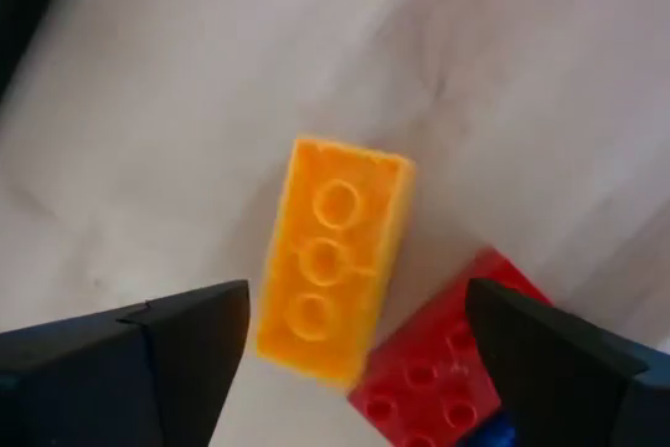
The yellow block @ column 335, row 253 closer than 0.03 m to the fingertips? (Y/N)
Y
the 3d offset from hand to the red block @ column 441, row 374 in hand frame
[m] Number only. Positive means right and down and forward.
0.023, 0.020, -0.007
